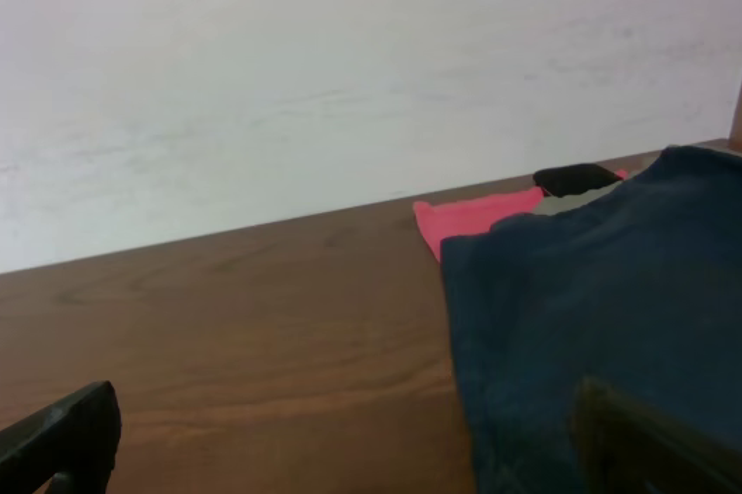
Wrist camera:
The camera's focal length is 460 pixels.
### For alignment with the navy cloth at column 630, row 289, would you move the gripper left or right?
Right.

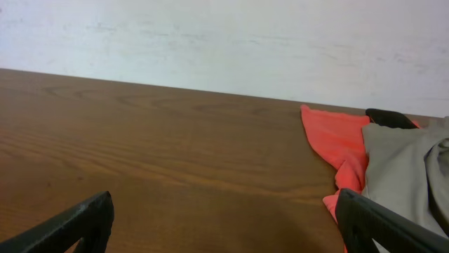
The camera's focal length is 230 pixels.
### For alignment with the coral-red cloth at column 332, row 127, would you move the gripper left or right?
Right.

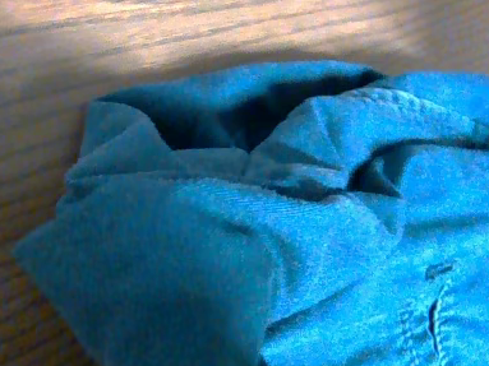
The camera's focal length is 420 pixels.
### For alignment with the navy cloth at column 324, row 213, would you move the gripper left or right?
Right.

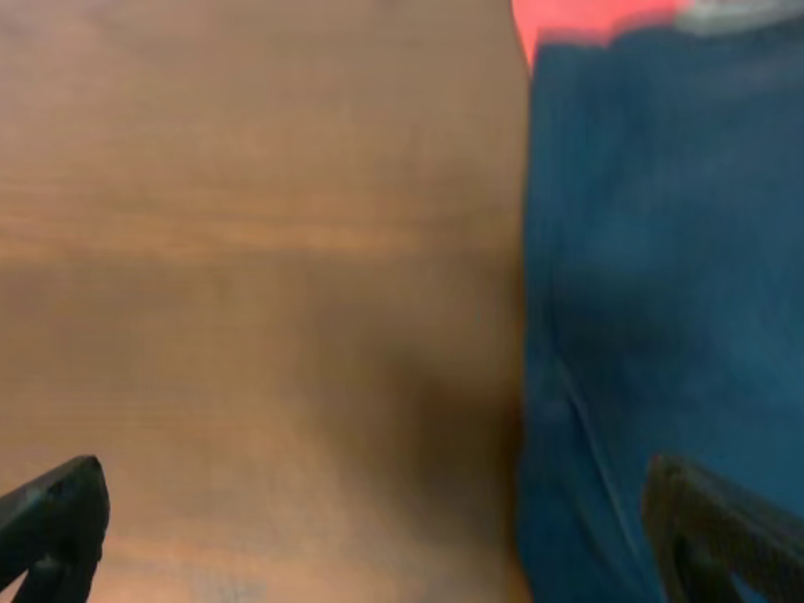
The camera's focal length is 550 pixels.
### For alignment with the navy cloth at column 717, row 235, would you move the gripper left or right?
Right.

